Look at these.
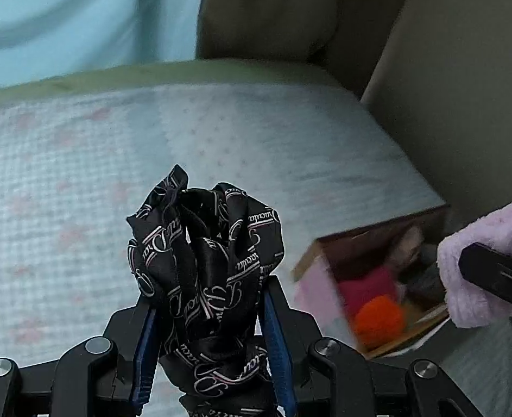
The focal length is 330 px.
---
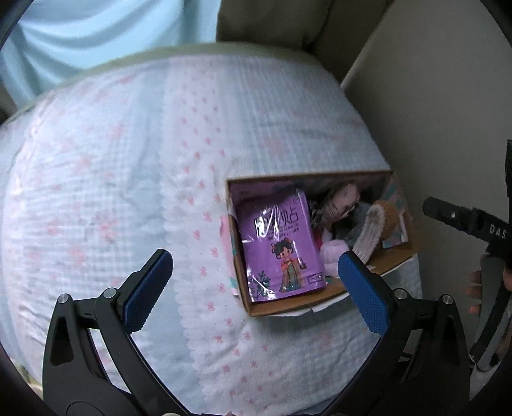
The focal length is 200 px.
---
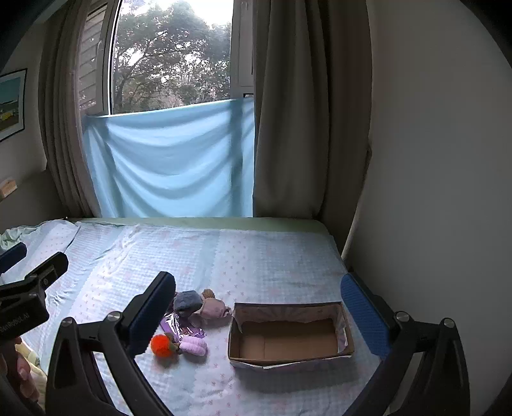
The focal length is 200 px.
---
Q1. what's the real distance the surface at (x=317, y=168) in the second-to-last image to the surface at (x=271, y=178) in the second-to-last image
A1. 18.7 cm.

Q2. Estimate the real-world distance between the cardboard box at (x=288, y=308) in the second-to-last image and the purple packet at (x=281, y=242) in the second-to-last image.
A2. 9.7 cm.

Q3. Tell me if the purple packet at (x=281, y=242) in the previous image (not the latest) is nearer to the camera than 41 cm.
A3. Yes.

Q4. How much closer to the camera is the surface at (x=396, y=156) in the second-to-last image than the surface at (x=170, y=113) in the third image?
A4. 41.8 cm.

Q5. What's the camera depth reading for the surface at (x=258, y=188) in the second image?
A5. 28.7 cm.

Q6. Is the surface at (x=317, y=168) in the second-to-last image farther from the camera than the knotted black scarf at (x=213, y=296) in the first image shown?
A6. Yes.

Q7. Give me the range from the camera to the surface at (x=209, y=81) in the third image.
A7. 88.2 cm.

